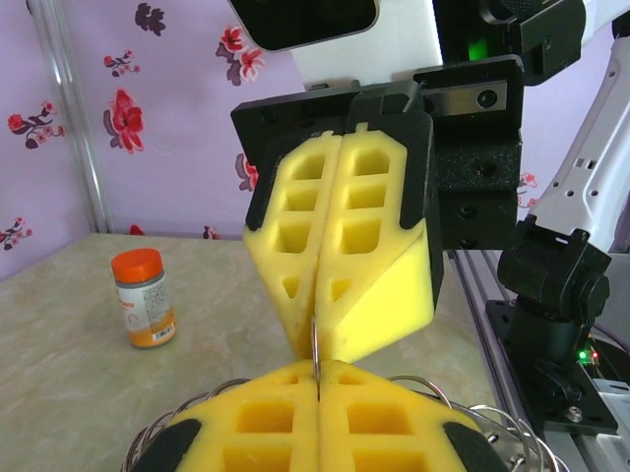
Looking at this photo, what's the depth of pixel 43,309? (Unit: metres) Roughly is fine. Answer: Roughly 0.53 m
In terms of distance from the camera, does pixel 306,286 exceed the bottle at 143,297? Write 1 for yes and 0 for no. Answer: 0
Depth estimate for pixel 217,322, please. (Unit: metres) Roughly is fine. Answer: Roughly 0.50 m
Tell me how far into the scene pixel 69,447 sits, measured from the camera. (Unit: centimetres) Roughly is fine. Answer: Roughly 33 cm
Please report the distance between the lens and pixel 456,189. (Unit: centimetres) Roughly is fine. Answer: Roughly 14 cm
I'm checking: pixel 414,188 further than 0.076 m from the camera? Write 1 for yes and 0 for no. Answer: 1
